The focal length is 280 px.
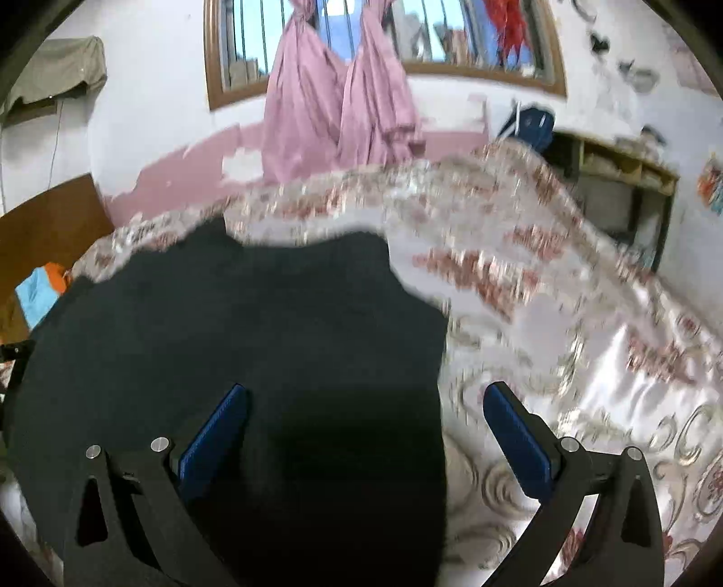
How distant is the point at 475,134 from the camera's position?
0.995 meters

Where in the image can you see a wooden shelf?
(612, 175)

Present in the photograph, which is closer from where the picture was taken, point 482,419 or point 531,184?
point 482,419

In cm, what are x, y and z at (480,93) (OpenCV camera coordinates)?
(52.3, -93.4, 88.7)

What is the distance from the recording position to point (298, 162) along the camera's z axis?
3.375 feet

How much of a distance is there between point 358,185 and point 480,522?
0.783 meters

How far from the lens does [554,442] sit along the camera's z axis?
0.061 metres

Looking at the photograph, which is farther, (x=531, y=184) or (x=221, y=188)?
(x=221, y=188)

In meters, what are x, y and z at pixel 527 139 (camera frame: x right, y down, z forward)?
(0.624, -0.624, 0.783)

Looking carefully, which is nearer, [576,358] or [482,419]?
[482,419]

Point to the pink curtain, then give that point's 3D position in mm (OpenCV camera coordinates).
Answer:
[339, 100], at (-90, -812, 890)

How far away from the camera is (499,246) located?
17.20 inches

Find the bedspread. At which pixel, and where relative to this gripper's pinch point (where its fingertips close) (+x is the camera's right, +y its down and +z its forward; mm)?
[565,339], offset (211, 0, 105)

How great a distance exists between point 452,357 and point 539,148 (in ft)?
3.242

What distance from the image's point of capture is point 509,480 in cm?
11.1

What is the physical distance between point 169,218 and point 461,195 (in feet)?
3.466

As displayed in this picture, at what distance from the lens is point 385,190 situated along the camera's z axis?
2.411ft

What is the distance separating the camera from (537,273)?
13.23 inches

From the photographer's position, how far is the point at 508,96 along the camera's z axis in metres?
0.880

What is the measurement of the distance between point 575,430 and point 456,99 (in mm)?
1261
